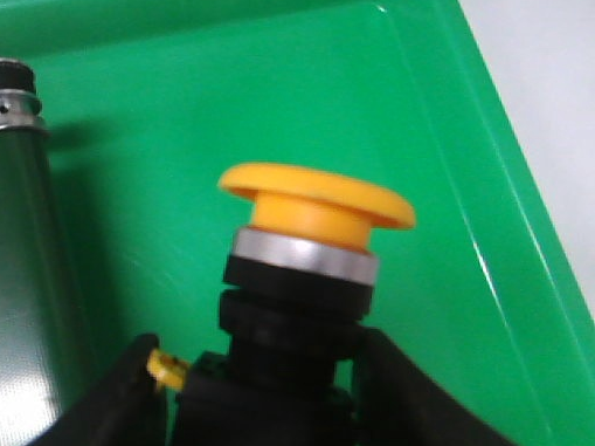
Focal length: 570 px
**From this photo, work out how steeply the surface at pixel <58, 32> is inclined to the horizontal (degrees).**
67 degrees.

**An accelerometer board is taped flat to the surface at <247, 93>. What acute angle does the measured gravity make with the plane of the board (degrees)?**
90 degrees.

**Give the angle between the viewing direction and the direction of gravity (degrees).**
21 degrees.

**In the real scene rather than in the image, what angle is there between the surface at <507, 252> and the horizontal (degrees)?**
74 degrees.

